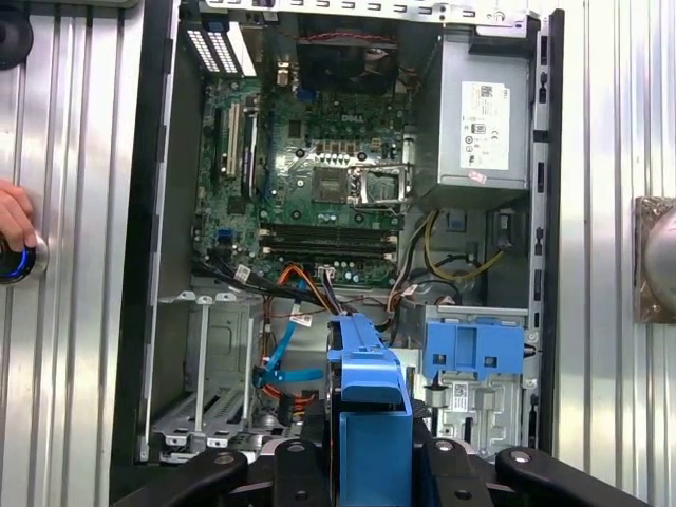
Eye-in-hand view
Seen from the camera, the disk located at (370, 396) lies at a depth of 12.3 centimeters.
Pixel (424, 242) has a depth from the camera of 50.0 centimeters.
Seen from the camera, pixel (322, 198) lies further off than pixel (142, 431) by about 16.0 centimeters.
